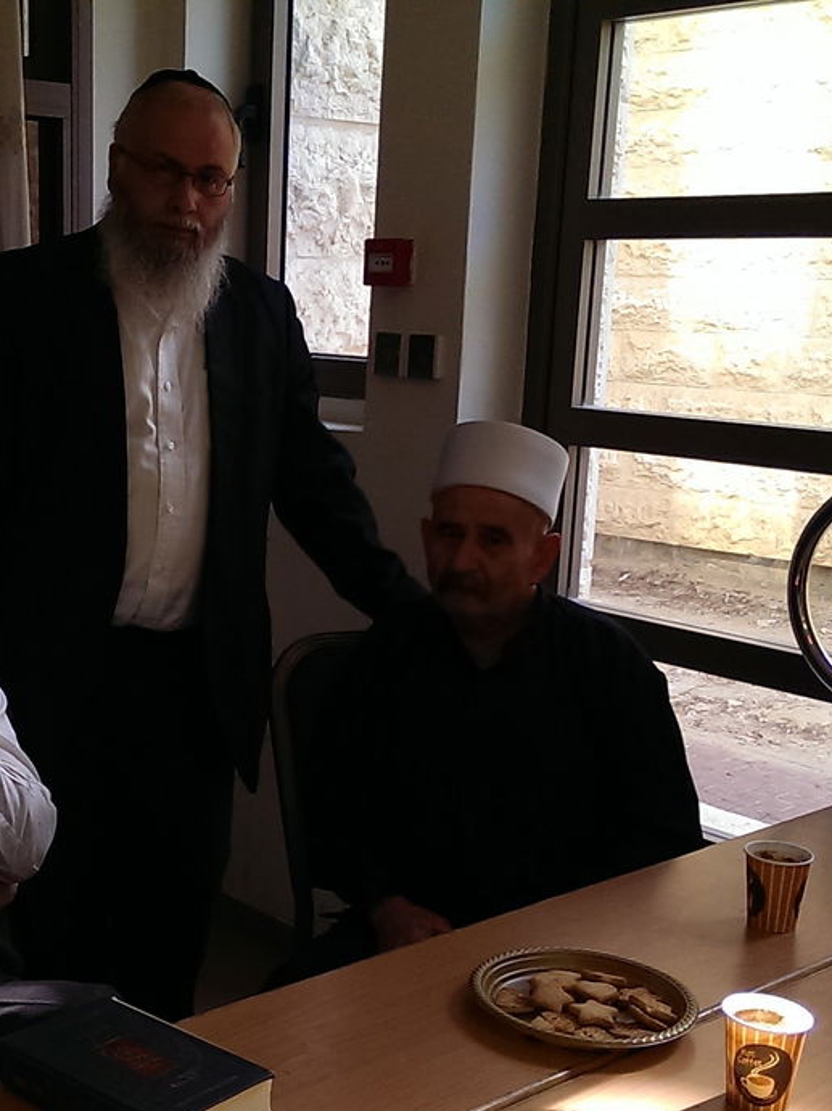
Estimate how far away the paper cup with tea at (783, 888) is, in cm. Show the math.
Opposite edges: (777, 840), (777, 936)
Physical span ≈ 11.3 cm
Apparent span = 936 - 840 = 96 px
Focal length ≈ 1670 px
Distance = focal length · physical span / apparent span = 1670 · 11.3 / 96 = 196.6 cm
